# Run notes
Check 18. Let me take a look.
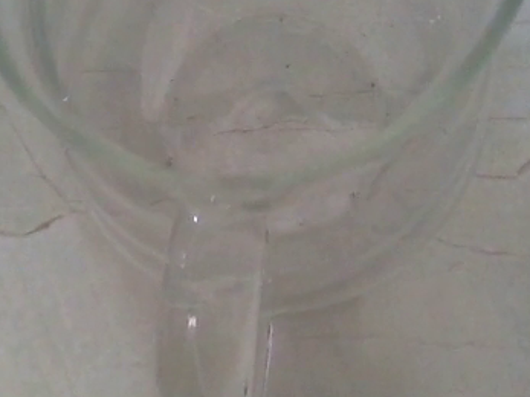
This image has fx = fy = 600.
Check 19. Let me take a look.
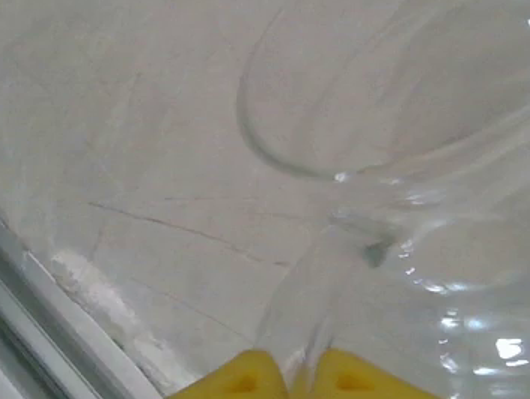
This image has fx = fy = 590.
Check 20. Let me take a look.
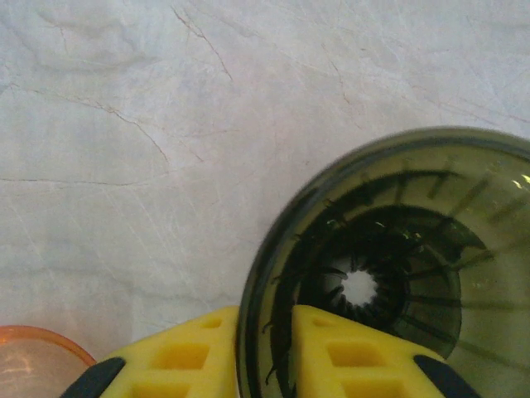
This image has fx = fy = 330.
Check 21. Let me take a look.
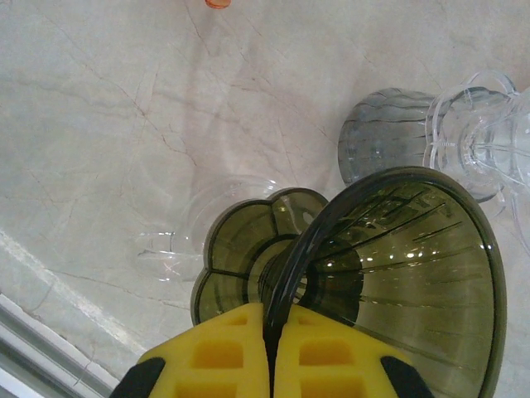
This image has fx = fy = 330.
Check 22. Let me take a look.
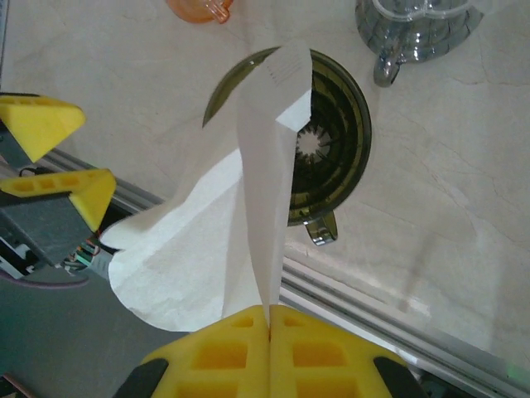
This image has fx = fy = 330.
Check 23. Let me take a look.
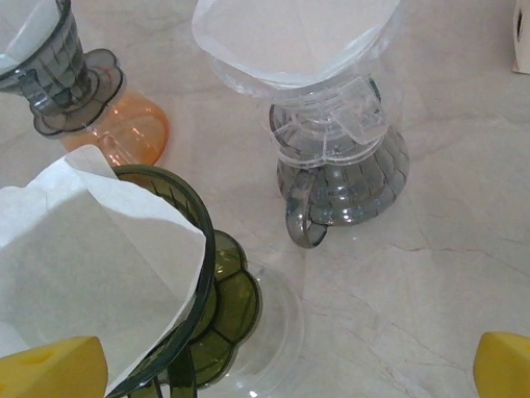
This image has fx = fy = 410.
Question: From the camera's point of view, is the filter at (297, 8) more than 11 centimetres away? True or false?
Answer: true

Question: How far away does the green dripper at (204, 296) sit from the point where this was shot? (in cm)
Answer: 15.8 centimetres

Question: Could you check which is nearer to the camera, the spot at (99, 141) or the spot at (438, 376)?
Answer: the spot at (438, 376)

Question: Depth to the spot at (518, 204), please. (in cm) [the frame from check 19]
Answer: 18.6 centimetres

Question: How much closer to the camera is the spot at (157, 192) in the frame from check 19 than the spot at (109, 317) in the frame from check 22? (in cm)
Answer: 29.3 centimetres

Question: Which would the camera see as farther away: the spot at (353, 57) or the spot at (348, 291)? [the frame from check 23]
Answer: the spot at (348, 291)

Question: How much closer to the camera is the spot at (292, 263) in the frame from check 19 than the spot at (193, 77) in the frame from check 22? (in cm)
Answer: 20.6 centimetres

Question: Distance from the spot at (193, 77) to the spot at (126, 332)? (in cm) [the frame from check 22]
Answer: 38.7 centimetres

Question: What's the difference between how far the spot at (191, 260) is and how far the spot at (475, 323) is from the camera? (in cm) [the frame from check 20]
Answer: 4.6 centimetres

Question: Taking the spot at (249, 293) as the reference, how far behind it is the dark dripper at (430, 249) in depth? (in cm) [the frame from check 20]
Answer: 4.6 centimetres

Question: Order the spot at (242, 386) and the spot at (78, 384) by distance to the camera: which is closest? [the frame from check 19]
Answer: the spot at (242, 386)

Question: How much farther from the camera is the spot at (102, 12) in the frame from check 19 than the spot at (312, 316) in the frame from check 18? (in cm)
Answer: 6.4 centimetres

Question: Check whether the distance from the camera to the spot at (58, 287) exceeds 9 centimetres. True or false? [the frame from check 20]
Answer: true

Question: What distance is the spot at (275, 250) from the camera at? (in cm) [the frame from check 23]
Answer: 34.8 centimetres

